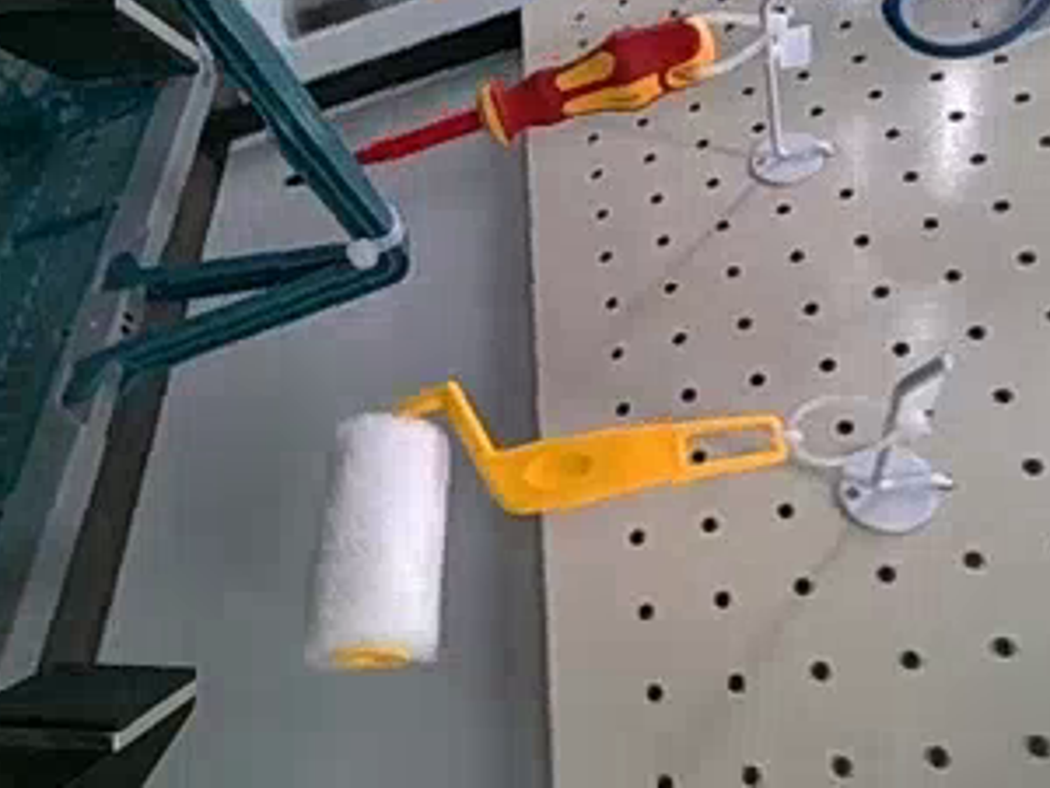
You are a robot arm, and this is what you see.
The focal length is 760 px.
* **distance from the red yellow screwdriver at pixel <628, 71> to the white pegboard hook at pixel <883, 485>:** 188 mm
